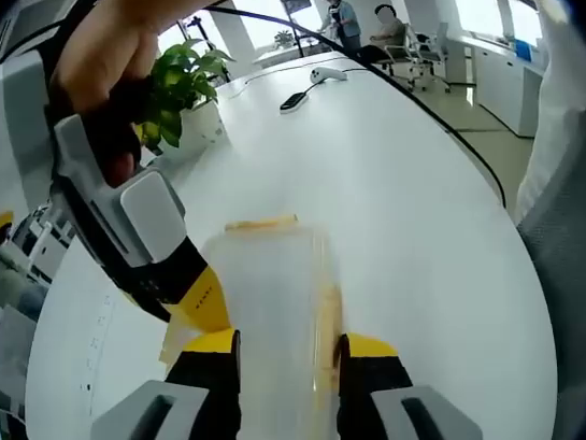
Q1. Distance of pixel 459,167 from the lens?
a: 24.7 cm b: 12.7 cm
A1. a: 24.7 cm

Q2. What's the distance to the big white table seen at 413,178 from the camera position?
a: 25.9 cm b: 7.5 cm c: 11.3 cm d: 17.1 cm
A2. a: 25.9 cm

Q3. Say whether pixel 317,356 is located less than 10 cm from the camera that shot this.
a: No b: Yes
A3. a: No

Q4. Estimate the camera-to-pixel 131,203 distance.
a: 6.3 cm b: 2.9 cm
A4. a: 6.3 cm

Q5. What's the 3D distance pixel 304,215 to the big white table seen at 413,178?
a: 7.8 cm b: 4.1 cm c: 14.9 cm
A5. c: 14.9 cm

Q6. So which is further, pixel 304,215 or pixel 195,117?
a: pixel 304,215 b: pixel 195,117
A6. b: pixel 195,117

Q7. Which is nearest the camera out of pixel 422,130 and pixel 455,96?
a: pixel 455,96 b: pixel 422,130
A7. b: pixel 422,130

